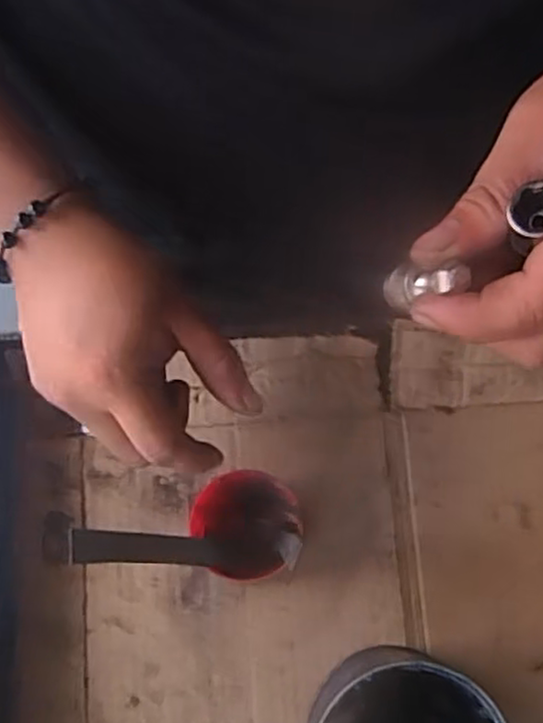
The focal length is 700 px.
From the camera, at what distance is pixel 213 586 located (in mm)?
428

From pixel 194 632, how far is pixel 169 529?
2.61 inches

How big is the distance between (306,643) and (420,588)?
0.265 feet

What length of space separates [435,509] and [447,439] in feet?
0.160

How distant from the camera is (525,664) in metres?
0.410

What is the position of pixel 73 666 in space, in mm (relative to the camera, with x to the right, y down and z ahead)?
(-118, 185, 412)

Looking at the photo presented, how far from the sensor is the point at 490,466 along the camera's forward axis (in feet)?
1.482

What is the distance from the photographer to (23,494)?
0.444 m

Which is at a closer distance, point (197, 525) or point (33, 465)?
point (197, 525)

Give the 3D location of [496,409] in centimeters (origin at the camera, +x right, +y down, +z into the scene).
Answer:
(15.6, 3.5, 46.4)

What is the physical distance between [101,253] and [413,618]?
0.281 meters

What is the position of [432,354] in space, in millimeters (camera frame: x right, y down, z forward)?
(107, -2, 451)

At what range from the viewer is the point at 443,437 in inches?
18.10

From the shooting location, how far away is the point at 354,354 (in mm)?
469

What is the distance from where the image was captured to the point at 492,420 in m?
0.461

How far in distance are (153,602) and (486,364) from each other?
265mm

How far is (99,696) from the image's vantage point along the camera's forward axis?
40.8 centimetres

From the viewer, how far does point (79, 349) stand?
320 mm

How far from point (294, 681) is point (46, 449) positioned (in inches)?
8.48
